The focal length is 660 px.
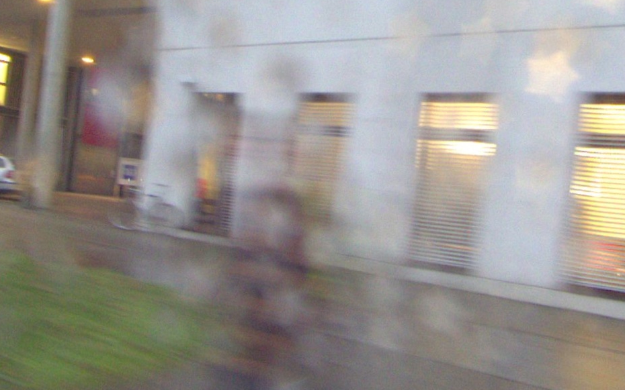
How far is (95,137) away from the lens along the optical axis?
1559 inches

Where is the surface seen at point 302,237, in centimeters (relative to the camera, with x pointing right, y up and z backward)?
(-4, -15, -251)

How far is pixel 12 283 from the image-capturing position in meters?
6.79

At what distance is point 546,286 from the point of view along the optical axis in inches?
405

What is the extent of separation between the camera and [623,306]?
966cm

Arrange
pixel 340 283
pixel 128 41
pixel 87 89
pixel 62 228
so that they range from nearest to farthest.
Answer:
pixel 340 283 < pixel 62 228 < pixel 128 41 < pixel 87 89

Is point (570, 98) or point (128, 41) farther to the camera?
point (128, 41)

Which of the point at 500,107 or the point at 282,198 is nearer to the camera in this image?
the point at 282,198

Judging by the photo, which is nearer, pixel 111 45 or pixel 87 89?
pixel 111 45

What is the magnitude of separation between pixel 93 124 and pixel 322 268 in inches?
1554

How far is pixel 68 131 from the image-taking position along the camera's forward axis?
38.0m

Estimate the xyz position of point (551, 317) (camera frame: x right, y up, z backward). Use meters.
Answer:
(3.26, -1.62, -9.12)

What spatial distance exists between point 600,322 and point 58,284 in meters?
7.03

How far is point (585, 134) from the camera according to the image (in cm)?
1034

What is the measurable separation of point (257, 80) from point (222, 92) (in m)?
0.95

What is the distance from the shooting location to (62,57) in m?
19.1

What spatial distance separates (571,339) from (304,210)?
6202 mm

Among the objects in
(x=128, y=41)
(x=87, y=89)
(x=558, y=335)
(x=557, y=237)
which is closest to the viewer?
(x=558, y=335)

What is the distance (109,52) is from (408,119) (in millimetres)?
24014

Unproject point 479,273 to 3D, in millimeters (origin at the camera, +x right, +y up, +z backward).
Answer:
(2698, -1232, -10802)

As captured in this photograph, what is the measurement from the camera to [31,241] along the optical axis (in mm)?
11152

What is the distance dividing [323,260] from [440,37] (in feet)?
2.86

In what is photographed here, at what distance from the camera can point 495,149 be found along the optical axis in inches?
425
